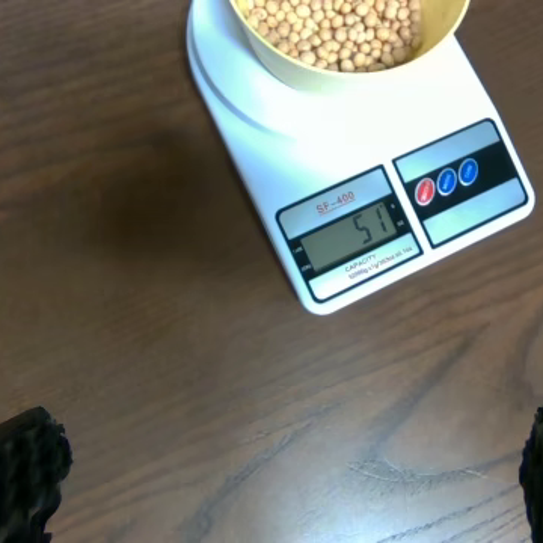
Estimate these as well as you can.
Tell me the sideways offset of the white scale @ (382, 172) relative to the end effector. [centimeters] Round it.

right: 5

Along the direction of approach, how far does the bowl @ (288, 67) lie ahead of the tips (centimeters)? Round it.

18

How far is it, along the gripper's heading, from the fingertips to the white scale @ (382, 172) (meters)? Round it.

0.20

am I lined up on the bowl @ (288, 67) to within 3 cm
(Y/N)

N.

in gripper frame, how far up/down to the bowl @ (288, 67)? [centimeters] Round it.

up: 6

